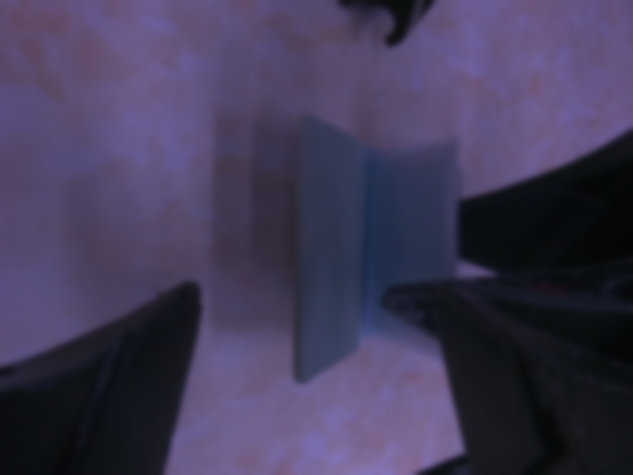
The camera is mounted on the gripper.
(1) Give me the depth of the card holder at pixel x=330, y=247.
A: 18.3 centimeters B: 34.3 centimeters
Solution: A
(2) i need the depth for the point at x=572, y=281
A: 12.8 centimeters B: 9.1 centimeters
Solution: A
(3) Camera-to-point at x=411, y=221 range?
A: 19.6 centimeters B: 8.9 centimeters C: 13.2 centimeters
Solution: A
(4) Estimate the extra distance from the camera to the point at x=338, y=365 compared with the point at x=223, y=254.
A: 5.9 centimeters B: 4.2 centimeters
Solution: B
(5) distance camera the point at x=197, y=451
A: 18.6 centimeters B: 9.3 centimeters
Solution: A
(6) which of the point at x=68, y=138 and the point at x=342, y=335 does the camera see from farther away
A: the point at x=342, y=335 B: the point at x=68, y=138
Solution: A
